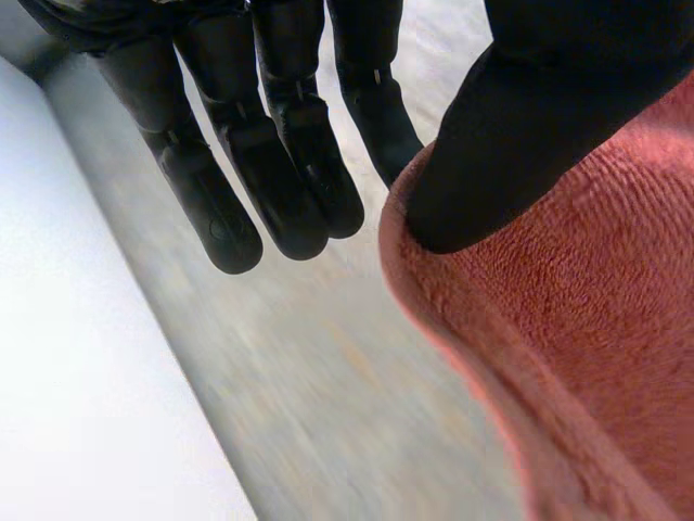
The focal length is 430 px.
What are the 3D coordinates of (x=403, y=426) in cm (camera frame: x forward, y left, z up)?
(51.9, -6.8, -19.8)

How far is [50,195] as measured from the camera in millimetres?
707

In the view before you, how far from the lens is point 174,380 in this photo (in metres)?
0.630

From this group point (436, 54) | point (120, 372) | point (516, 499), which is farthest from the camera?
point (436, 54)

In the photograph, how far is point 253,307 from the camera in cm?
65.4

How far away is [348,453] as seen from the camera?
52.8cm

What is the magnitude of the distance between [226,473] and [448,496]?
0.966 ft

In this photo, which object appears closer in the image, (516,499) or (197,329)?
(516,499)

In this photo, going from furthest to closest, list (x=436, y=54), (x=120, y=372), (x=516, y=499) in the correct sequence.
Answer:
(x=436, y=54)
(x=120, y=372)
(x=516, y=499)

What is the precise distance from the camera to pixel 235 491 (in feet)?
1.834

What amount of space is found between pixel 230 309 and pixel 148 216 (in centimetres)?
28.3

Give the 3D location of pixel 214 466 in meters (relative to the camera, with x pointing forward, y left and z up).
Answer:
(0.564, 0.178, -0.269)

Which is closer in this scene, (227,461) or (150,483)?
(150,483)

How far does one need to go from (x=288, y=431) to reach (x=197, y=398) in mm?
163

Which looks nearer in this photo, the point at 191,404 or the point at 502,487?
the point at 502,487

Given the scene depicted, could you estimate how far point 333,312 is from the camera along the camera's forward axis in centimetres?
60.5

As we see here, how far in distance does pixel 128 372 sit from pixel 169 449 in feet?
0.383

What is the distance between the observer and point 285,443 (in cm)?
55.9

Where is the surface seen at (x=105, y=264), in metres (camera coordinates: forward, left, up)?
(0.703, 0.403, 0.000)

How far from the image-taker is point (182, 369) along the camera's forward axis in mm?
665

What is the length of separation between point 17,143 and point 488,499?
0.913 metres

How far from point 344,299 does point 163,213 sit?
0.408 m

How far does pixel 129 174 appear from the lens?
0.857 meters
